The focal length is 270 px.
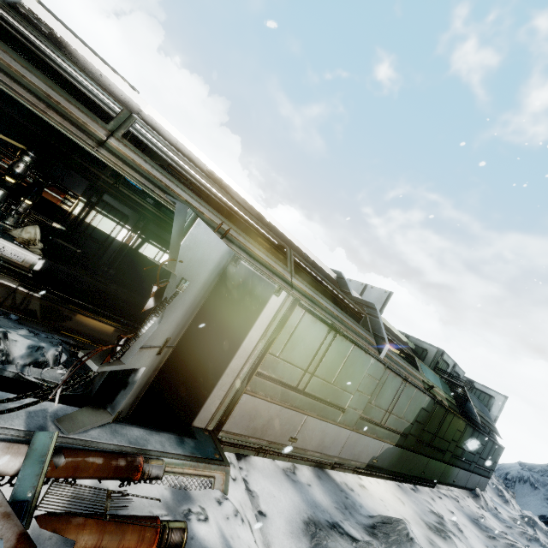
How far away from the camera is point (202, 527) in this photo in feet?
9.94

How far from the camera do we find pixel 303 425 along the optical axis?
5.70m

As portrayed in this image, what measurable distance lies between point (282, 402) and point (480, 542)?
922 cm

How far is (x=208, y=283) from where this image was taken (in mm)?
3846

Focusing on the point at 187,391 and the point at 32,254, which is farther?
the point at 32,254

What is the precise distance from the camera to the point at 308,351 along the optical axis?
5293mm

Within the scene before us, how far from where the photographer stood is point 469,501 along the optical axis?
487 inches

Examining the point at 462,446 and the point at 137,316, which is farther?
the point at 462,446

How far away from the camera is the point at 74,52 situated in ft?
15.4

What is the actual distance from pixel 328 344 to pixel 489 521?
42.1 ft

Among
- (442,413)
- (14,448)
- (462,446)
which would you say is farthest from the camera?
(462,446)

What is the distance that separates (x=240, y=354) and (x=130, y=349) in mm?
1900

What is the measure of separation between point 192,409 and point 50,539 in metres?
2.19

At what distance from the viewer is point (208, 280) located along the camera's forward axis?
379 centimetres

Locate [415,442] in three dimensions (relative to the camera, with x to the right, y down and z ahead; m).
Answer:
(4.52, 5.37, 8.74)

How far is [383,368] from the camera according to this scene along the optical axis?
6.80 meters

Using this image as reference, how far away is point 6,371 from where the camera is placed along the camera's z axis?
327 centimetres

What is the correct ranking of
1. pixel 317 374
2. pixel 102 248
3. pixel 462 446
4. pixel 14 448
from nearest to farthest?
pixel 14 448
pixel 317 374
pixel 102 248
pixel 462 446

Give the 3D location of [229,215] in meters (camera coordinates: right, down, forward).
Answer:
(-1.48, -1.93, 9.04)

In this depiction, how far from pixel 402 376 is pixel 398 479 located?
404cm

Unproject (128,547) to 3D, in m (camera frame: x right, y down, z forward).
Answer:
(-1.24, 2.33, 2.33)

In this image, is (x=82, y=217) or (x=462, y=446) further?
(x=462, y=446)

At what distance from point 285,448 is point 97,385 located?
377 centimetres
